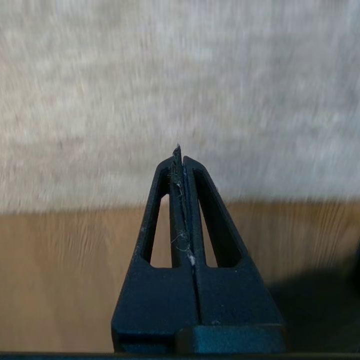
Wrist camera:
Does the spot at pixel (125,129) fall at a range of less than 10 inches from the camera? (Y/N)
N.
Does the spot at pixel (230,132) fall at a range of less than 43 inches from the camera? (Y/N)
Y.
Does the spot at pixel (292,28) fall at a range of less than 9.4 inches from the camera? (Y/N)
N.
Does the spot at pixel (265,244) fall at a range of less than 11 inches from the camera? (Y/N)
N.
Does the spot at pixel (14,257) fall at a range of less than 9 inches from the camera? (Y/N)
N.
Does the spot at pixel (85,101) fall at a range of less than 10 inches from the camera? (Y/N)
N.
